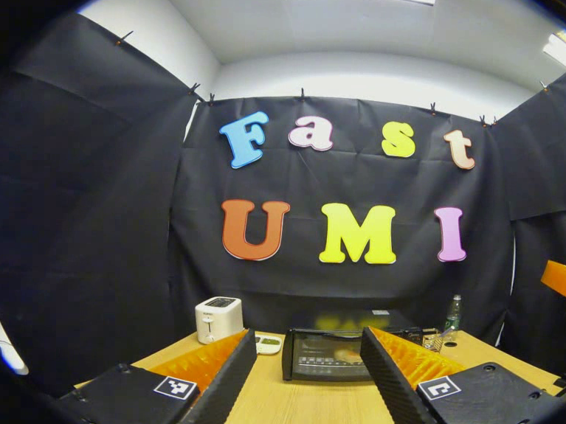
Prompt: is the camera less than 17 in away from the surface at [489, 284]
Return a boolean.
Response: False

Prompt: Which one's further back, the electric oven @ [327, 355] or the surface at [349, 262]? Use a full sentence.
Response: For the electric oven @ [327, 355] versus the surface at [349, 262], the deeper object is the surface at [349, 262].

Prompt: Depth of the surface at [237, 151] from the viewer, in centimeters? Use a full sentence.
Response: The z-distance from the camera to the surface at [237, 151] is 107.1 cm.

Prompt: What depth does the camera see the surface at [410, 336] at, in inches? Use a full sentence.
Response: The depth of the surface at [410, 336] is 14.9 in.

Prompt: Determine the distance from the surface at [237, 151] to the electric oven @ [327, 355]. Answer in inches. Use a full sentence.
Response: In the real scene, the surface at [237, 151] and the electric oven @ [327, 355] are separated by 39.0 in, point to point.

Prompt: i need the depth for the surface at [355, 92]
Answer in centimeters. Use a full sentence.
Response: The surface at [355, 92] has a depth from the camera of 124.3 cm.

